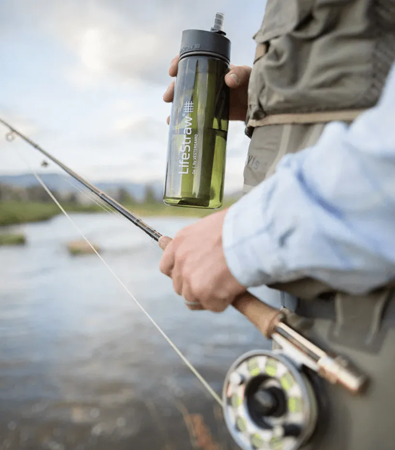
how far the cork rod grip at pixel [248, 306] from the black bottle lid at pixel [206, 41]
A rough figure will do.
Answer: ~14 inches
Report the depth value at the black bottle lid. A rough figure will do.
Answer: ~31 inches
Depth to the cork rod grip, please. A rough figure will do.
Answer: ~26 inches
need width of the black bottle lid
A rough figure will do.
Answer: ~2 inches
How far does the cork rod grip extend at its longest? A rough figure will do.
Answer: ~6 inches
